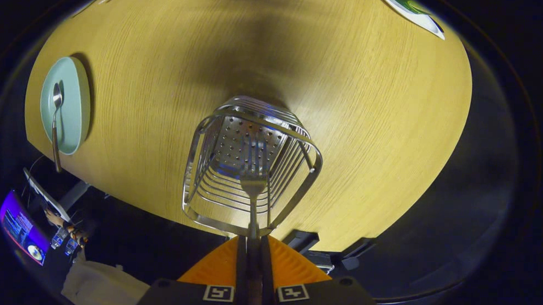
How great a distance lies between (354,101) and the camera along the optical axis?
176 mm

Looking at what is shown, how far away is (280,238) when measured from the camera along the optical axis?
0.905ft

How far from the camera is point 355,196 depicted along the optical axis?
239mm

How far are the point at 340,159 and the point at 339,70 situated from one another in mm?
118

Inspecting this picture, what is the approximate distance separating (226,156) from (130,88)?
0.529 feet

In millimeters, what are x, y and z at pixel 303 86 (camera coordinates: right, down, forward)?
(33, -77, 170)

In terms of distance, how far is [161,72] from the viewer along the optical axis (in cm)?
15.5

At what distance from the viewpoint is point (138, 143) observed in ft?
0.64

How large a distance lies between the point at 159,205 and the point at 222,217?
0.11 meters

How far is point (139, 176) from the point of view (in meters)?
0.22

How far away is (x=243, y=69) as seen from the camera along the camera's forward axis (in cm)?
16.1

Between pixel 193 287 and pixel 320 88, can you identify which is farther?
pixel 320 88

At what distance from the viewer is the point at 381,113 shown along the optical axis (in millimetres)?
181

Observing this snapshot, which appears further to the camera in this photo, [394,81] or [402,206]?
[402,206]

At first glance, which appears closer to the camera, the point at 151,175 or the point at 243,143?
the point at 243,143

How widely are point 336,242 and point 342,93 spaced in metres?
0.30

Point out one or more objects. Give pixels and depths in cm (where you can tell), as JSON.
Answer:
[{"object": "pale cloth", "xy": [102, 290]}, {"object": "lit screen", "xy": [22, 229]}, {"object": "wooden table", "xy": [365, 128], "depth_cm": 19.0}, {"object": "fork", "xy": [253, 183]}, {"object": "plate", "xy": [71, 100]}, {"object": "wire cutlery holder", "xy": [206, 161]}]

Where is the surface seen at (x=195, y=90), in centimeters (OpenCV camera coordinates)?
(-7.9, -7.8, 17.0)
